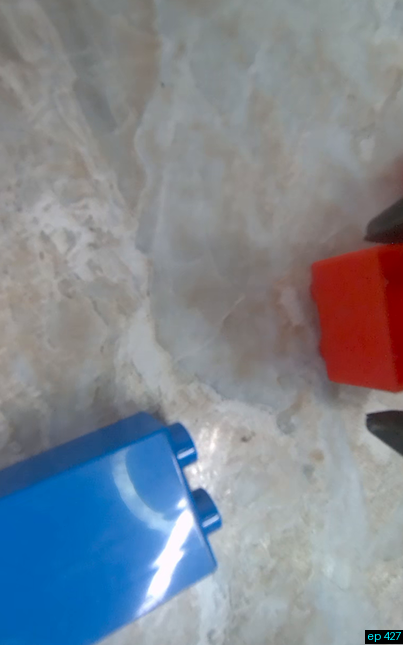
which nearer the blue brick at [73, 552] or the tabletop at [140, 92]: the blue brick
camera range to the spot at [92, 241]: 7.8 centimetres
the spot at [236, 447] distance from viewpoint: 9.1 centimetres
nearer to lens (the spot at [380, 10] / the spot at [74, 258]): the spot at [74, 258]
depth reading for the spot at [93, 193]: 7.9 centimetres
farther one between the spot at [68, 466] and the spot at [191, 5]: the spot at [191, 5]
